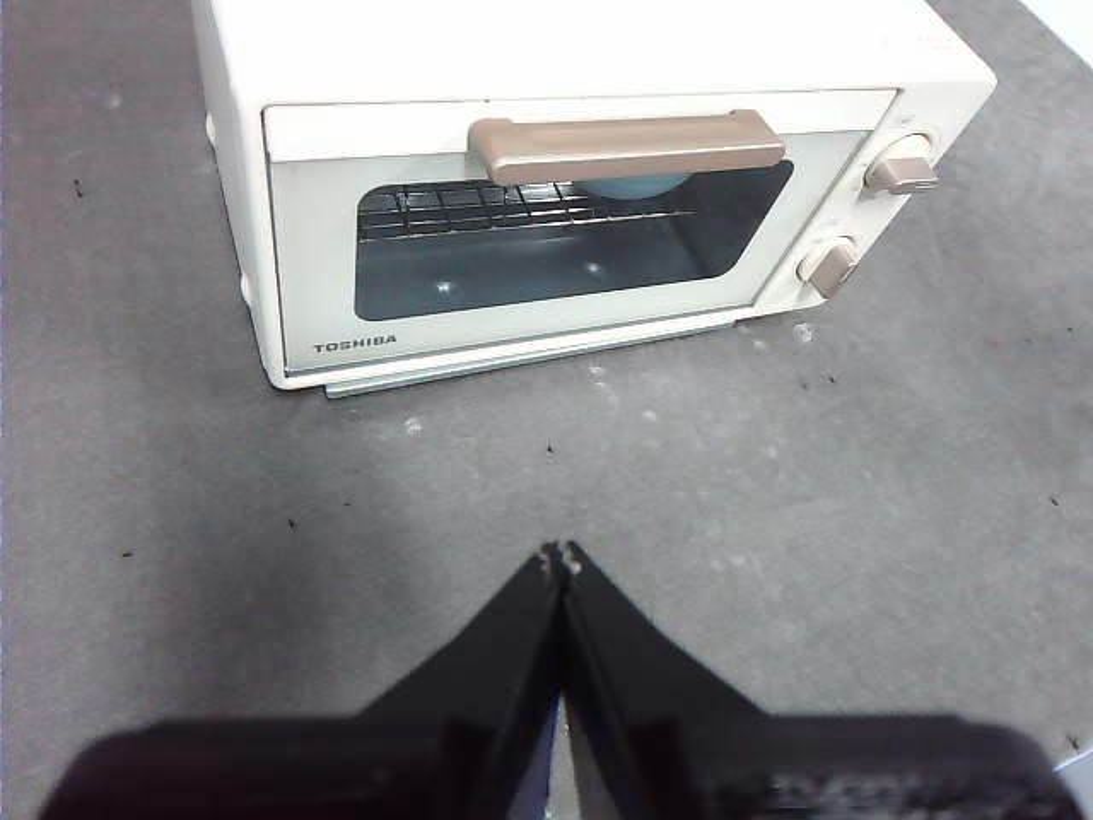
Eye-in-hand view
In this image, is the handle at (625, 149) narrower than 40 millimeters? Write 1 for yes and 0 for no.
1
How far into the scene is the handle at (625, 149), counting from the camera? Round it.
0.31 meters
